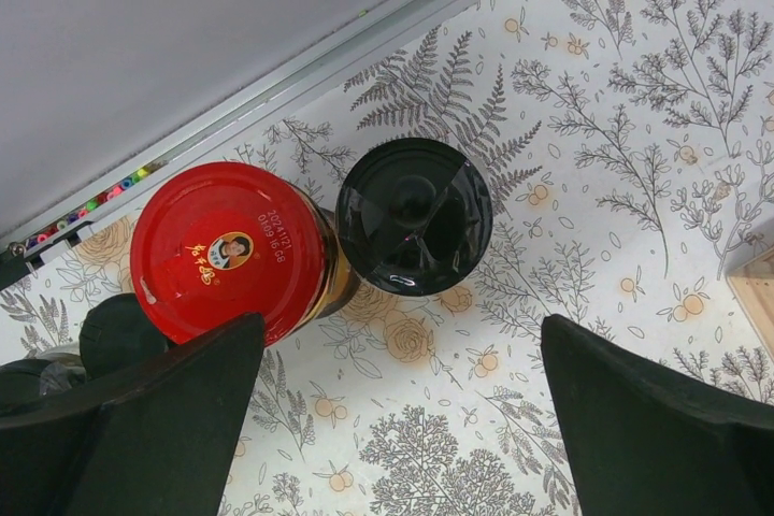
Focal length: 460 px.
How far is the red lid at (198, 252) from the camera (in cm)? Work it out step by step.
Real span ≈ 6.5 cm
Endpoints: (131, 252), (324, 254)
Span in the image = √((324 - 131)² + (254 - 252)²) = 193 px
Distance = focal length × real span / span in the image = 460 × 6.5 / 193 = 15.5 cm
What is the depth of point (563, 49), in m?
0.29
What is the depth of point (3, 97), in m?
0.23
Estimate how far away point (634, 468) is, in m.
0.09
